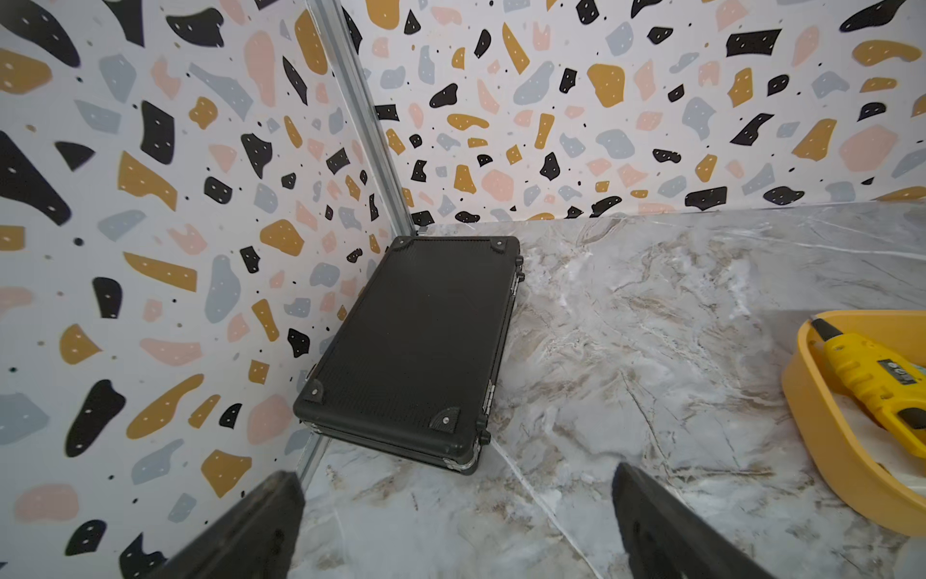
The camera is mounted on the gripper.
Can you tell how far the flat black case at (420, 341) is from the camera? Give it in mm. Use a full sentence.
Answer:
The camera is separated from the flat black case at (420, 341) by 375 millimeters.
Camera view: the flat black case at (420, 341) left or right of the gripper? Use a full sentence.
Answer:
Relative to the end effector, the flat black case at (420, 341) falls on the left.
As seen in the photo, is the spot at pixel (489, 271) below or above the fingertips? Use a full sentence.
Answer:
The spot at pixel (489, 271) appears above the fingertips in the photo.
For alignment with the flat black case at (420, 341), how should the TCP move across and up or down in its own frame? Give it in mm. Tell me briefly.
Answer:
You'd move 42 millimeters left and 120 millimeters down.
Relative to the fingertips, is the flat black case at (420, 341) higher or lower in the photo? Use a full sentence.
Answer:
The flat black case at (420, 341) is higher in the photo.
